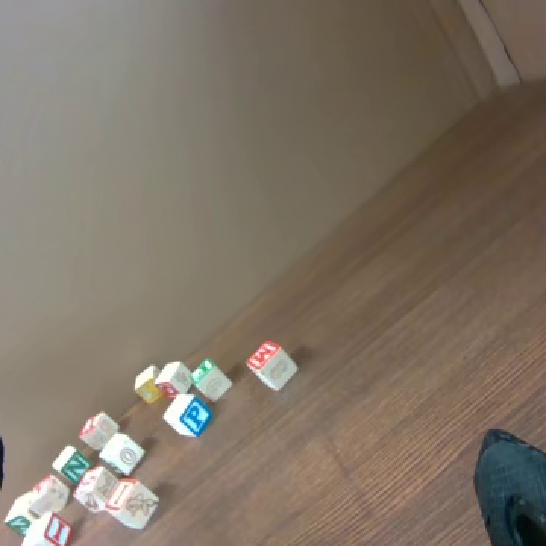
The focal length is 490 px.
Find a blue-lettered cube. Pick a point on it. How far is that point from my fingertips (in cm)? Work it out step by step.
Where the fingertips would meet: at (238, 452), depth ≈ 9.5 cm
Blue-lettered cube: at (188, 414), depth ≈ 48.9 cm
Forward = object depth − fingertip depth = 48.9 − 9.5 = 39.4 cm
Right of the fingertips ≈ -5.0 cm
Down from the fingertips ≈ 10.8 cm
Total distance = √(forward² + right² + down²) = √(39.4² + (-5.0)² + 10.8²) = 41.2 cm
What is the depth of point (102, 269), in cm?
59.6
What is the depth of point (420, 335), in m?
0.389
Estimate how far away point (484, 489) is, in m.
0.092
